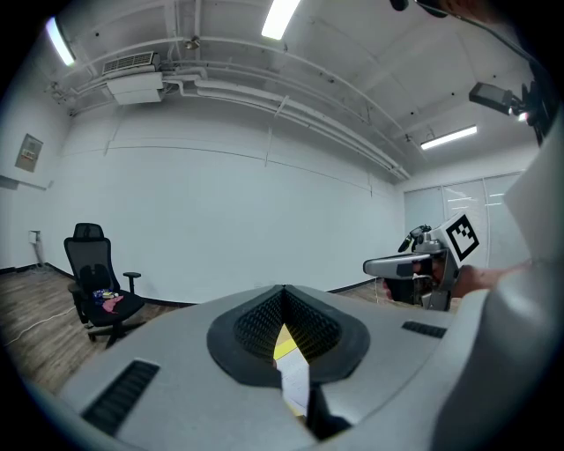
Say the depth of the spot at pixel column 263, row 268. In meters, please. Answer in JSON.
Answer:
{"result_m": 1.765}
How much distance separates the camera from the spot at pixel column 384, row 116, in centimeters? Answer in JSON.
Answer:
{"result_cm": 196.8}
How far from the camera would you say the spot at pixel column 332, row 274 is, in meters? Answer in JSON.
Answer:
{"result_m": 2.203}
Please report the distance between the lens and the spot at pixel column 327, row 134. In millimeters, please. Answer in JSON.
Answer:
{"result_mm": 1872}
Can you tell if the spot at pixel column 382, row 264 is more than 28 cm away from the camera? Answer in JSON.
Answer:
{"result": false}
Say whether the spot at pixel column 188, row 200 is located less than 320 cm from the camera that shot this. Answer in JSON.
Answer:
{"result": true}
